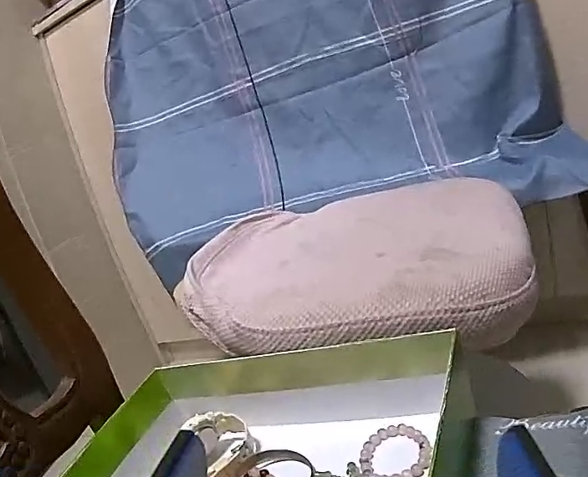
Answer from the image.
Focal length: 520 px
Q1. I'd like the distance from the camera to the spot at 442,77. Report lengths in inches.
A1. 37.1in

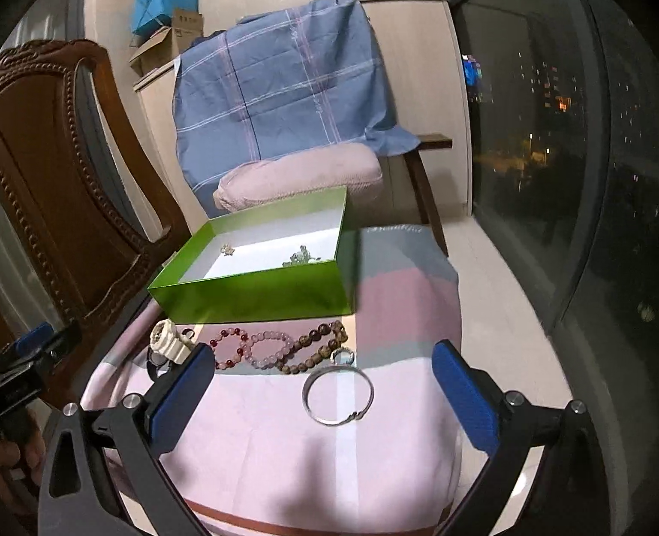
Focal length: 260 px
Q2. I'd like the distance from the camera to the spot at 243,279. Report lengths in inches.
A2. 10.5in

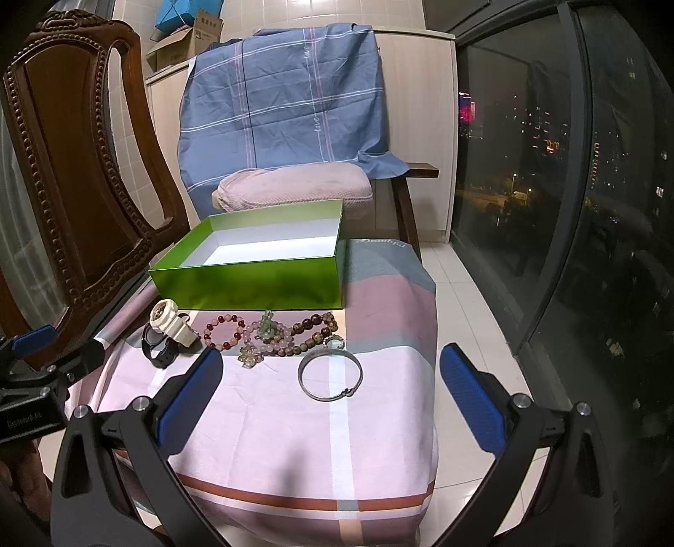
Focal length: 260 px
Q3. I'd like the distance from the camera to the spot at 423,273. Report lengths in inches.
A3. 15.2in

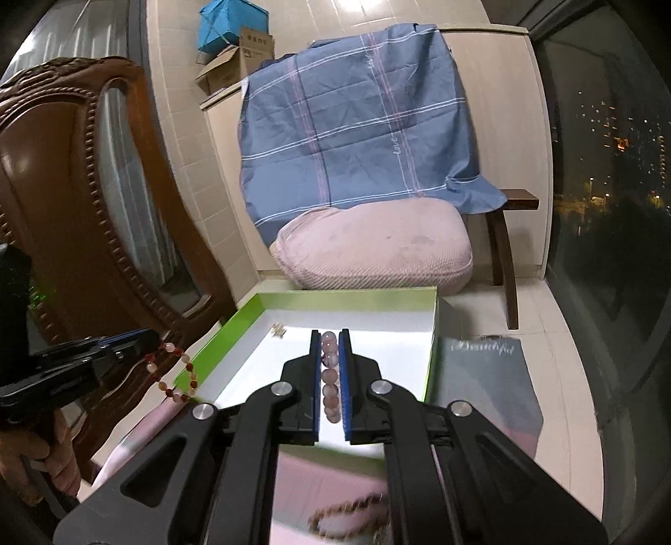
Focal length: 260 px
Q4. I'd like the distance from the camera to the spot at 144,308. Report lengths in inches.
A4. 10.9in

